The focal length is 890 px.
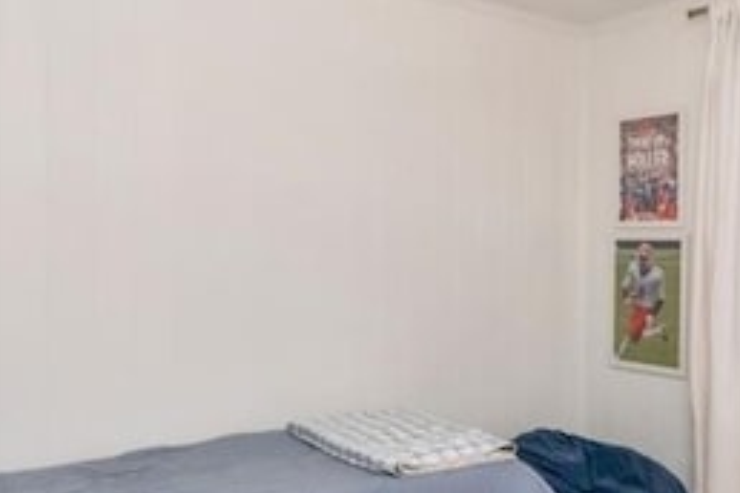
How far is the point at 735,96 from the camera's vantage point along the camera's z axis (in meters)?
3.26

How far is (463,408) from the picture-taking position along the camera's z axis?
393cm

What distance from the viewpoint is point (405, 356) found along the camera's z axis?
380cm

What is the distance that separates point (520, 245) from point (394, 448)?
145 centimetres

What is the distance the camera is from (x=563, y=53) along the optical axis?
4.26m

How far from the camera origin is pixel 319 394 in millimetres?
3615

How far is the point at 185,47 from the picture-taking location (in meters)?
3.38

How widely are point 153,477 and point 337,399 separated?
3.03 ft

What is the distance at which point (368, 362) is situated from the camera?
3.72 m

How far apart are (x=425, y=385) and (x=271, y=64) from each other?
1.44 meters

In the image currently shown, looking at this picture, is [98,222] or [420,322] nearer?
[98,222]

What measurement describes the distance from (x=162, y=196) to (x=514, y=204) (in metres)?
1.56

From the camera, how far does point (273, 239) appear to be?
11.6 ft

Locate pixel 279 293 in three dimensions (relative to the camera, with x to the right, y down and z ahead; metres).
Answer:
(-0.31, 0.19, 3.54)

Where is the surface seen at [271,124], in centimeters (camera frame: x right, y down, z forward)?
(-34, -45, 354)

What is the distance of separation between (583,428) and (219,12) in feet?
8.07

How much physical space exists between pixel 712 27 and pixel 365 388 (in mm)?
2033

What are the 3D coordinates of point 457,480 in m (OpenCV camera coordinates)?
(0.29, 0.76, 2.85)

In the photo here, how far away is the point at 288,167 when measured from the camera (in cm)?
356

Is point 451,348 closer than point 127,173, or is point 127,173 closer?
point 127,173
